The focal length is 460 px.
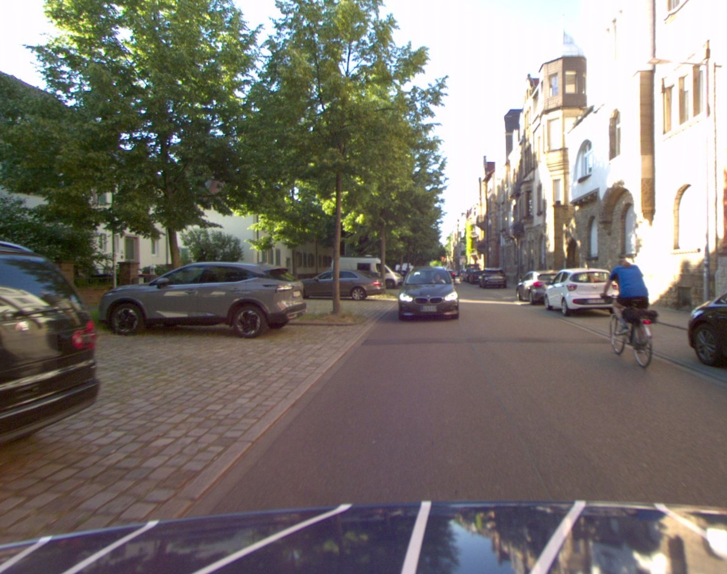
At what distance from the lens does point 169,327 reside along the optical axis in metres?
10.4

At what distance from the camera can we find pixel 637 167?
15046mm

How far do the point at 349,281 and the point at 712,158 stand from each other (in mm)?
15116

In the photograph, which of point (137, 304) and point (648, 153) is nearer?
point (137, 304)

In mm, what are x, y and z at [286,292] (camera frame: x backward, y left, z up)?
(-10292, 1551, -108)

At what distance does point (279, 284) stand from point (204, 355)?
7.17 ft

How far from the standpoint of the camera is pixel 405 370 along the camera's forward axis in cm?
745

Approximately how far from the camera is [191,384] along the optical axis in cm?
683

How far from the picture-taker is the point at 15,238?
16.2 meters

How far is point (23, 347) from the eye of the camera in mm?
3712

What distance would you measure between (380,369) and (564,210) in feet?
80.9

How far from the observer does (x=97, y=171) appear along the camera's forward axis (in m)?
12.9

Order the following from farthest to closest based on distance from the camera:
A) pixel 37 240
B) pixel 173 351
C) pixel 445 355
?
1. pixel 37 240
2. pixel 173 351
3. pixel 445 355

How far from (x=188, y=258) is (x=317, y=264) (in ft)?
67.9

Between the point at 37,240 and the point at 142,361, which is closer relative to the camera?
the point at 142,361

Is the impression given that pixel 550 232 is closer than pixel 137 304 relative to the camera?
No

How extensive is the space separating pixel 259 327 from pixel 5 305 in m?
6.46

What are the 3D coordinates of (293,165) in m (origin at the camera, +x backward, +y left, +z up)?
(-12.30, 1.71, 3.20)

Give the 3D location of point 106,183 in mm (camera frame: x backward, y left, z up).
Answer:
(-13137, 6622, 2776)

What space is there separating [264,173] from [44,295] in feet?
31.4

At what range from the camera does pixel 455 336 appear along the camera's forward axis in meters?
10.6

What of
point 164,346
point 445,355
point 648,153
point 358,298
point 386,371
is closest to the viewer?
point 386,371

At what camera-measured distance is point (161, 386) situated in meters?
6.82
